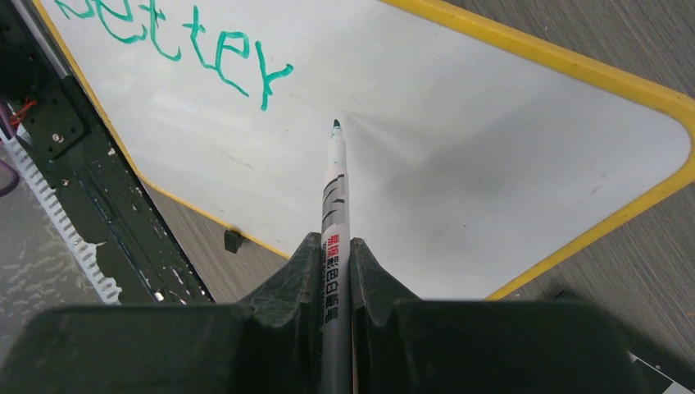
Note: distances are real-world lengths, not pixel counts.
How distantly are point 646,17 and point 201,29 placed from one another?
364 millimetres

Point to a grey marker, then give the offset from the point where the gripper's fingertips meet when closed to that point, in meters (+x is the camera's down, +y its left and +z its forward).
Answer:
[334, 197], offset (-0.020, 0.000, -0.015)

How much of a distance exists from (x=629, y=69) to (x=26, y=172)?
0.66m

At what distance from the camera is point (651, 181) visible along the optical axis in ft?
0.43

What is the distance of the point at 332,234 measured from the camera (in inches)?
4.87

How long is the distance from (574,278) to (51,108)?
59.8cm

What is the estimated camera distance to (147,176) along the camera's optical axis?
36.4 centimetres

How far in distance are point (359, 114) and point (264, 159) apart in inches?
3.44

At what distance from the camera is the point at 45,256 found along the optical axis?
44.2 centimetres

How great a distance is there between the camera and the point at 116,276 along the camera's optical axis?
1.405 ft

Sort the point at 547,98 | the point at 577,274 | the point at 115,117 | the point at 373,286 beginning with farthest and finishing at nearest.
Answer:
the point at 577,274 → the point at 115,117 → the point at 547,98 → the point at 373,286

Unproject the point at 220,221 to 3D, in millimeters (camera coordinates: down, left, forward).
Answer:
(20, 126, 363)

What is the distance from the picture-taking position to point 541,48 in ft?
0.38

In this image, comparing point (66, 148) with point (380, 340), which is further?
point (66, 148)

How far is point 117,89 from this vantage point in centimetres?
25.8

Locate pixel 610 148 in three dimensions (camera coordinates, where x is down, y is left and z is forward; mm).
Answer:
(-19, -98, 129)

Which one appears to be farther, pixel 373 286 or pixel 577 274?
pixel 577 274

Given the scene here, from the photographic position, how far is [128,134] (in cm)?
30.9
